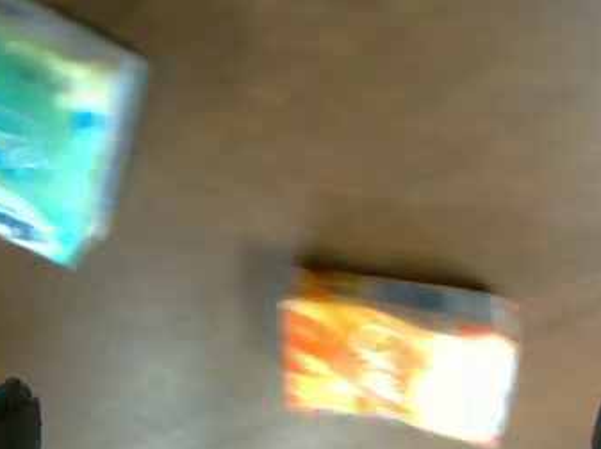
What two moves in the plane at right angles to the fingers would put the TCP in line with the Kleenex pack? I need it in cm.
Answer: left 7.6, up 3.4
How far ahead along the tool axis is the Kleenex pack from the TCP? I need it in cm. Number only.
Answer: 8.6
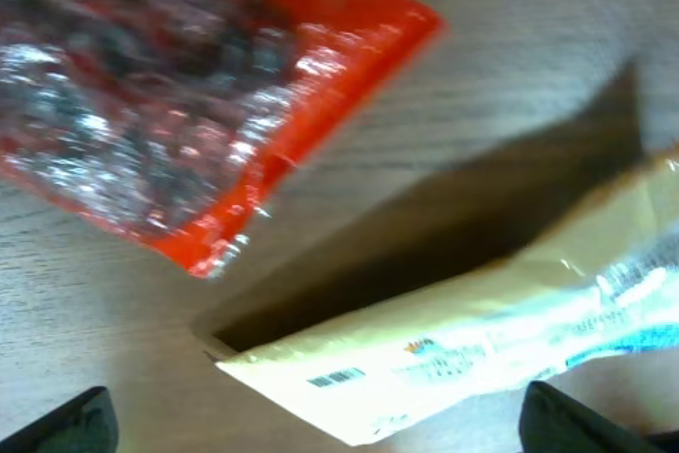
What two moves in the plane at right angles to the fingers would put the TCP in line with the crinkled red packet? I need it in cm.
Answer: left 6.0, up 5.3
How far ahead along the tool axis is the crinkled red packet from the TCP? I need it in cm. Number only.
Answer: 3.9
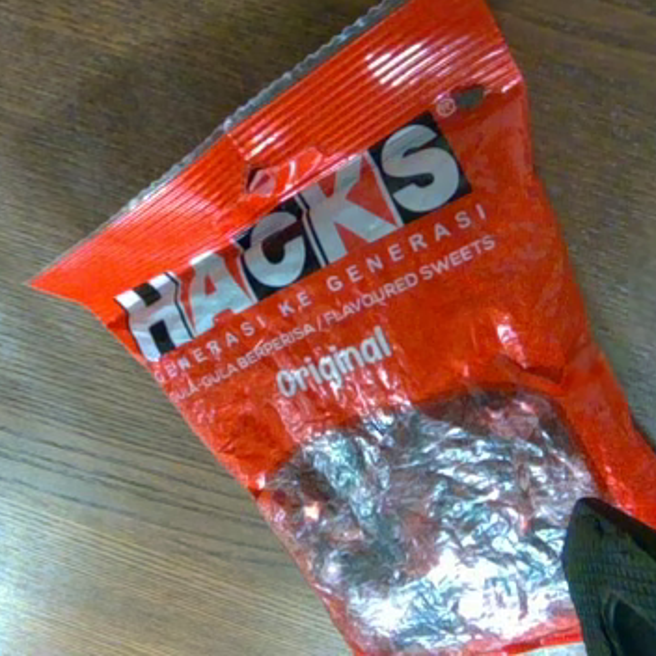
What two moves in the plane at right angles to the fingers would put the TCP in line with the red bag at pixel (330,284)? I need it in cm.
Answer: right 1.4, up 2.1
How far ahead along the tool axis is the red bag from the TCP? I need it in cm. Number only.
Answer: 5.2
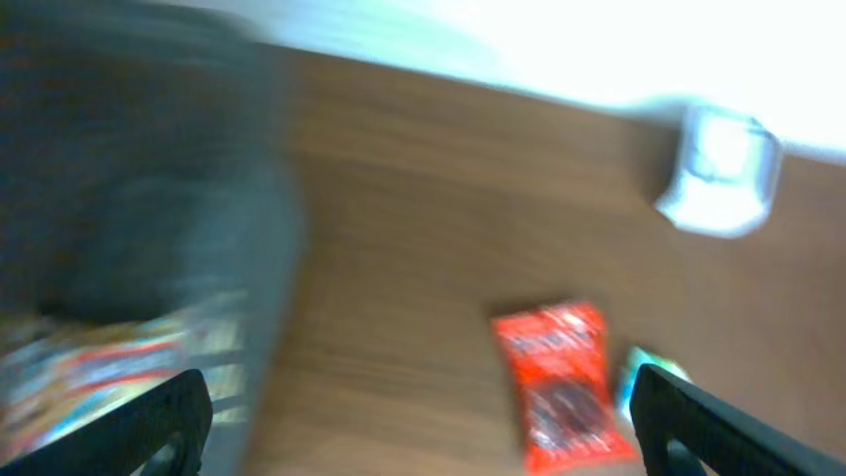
How far ahead along the tool axis is the crinkled red packet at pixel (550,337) from the TCP? I need it in cm. Number only.
Answer: 32.3
